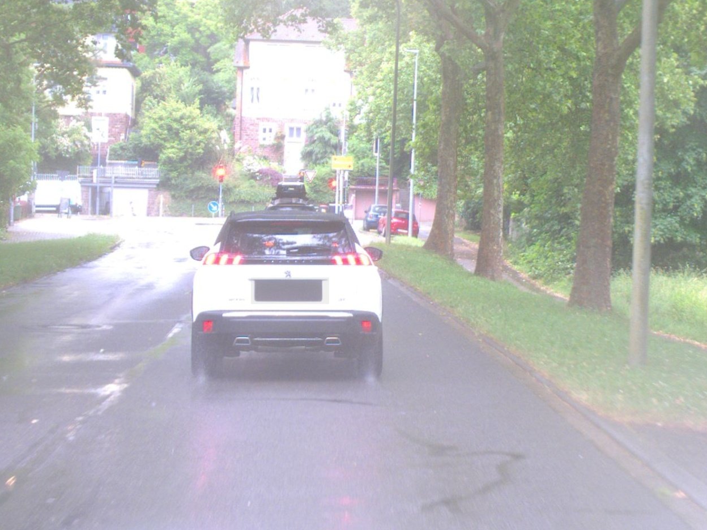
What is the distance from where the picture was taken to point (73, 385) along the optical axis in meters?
16.9

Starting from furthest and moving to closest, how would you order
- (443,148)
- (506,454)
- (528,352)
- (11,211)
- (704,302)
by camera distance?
(11,211)
(443,148)
(704,302)
(528,352)
(506,454)

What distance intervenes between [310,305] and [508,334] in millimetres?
6759

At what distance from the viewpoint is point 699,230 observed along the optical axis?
66.6 m

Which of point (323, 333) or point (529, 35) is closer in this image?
point (323, 333)

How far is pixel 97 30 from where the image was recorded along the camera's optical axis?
59.7m

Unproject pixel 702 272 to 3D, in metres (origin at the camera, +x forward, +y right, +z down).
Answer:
(61.71, 11.11, 0.24)

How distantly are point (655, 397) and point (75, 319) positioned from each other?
203 inches

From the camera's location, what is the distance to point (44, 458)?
12.0 meters

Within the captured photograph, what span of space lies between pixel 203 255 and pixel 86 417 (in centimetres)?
523

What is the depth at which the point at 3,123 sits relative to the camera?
68.5 meters

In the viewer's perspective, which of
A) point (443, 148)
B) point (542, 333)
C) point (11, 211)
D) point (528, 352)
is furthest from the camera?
point (11, 211)

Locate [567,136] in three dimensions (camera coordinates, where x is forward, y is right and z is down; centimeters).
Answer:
(6422, 710, -422)

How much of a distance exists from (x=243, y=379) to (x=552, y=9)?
30030 mm

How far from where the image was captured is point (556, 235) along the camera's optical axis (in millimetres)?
76191

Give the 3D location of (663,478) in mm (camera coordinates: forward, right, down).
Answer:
(11449, 1831, 1250)

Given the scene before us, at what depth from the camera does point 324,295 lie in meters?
16.9

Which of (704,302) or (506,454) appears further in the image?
(704,302)

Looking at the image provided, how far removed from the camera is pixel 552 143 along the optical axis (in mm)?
64777

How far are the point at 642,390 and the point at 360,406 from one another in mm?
2672

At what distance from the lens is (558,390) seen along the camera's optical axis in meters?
17.0

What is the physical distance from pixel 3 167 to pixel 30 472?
63.3 metres

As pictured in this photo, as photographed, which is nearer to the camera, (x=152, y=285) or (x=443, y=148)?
(x=152, y=285)
